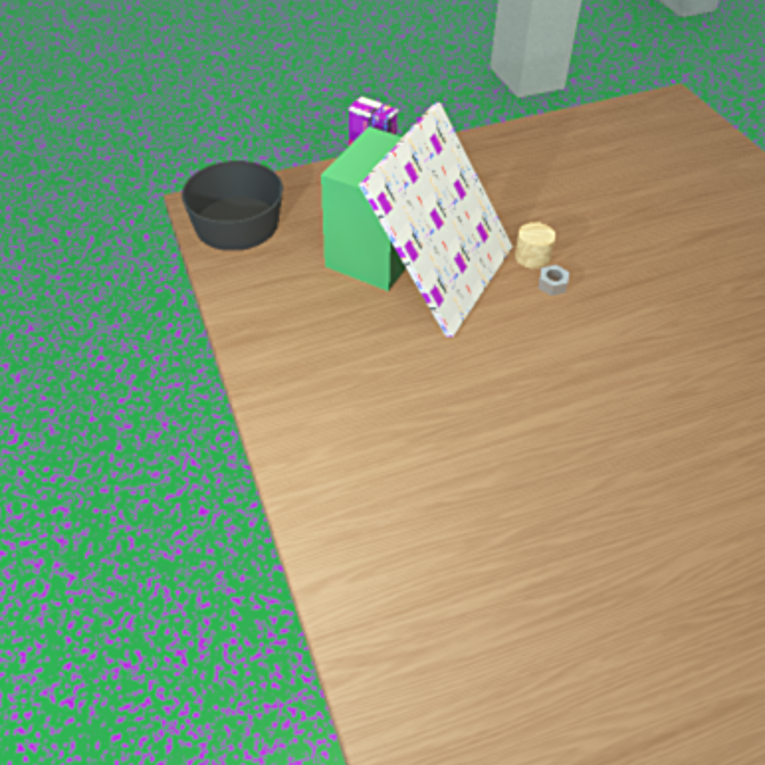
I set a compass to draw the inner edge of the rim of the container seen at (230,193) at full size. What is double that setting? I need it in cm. about 12 cm
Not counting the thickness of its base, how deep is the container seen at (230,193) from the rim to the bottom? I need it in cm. about 5 cm
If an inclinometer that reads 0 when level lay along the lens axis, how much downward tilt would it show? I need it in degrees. about 50 degrees
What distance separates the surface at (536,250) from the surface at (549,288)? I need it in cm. about 5 cm
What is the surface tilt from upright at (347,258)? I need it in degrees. about 0 degrees
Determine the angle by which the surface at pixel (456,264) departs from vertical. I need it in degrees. about 33 degrees
